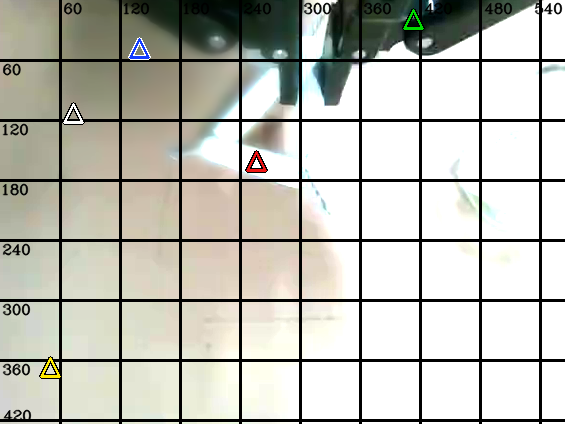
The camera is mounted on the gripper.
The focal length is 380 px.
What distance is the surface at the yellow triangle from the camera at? roughly 16.5 cm
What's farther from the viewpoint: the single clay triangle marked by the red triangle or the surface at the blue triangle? the surface at the blue triangle
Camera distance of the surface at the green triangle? roughly 9.9 cm
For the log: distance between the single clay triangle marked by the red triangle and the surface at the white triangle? roughly 10.9 cm
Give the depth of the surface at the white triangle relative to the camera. roughly 20.1 cm
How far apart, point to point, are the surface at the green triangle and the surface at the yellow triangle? roughly 19.3 cm
